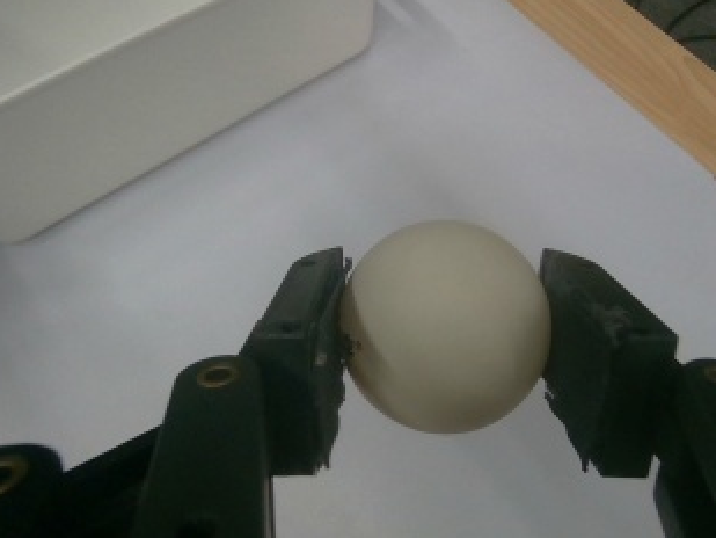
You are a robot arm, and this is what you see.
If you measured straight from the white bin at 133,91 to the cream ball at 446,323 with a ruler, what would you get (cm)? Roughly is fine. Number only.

23

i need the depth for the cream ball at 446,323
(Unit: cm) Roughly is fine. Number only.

9

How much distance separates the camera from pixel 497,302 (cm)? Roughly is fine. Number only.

9

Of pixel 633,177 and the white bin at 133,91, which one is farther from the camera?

pixel 633,177

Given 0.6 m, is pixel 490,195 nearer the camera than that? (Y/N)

Y

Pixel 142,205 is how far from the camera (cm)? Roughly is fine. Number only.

31

